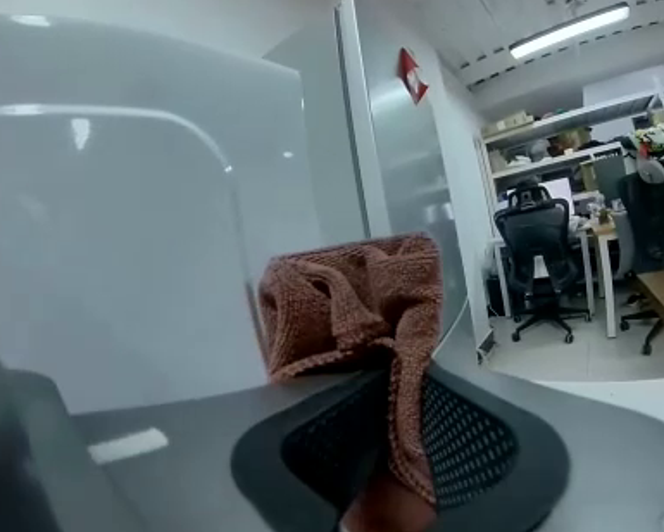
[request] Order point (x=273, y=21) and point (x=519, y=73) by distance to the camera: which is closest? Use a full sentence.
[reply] Of point (x=273, y=21) and point (x=519, y=73), the lower depth value goes to point (x=273, y=21).
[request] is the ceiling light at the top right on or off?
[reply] switched on
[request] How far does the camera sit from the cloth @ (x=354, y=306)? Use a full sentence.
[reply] The z-distance from the camera to the cloth @ (x=354, y=306) is 0.10 m.
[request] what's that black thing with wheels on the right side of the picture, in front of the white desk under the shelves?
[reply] it's a black office chair on wheels.
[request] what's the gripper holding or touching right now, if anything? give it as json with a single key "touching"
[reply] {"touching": "reddish-brown cloth"}
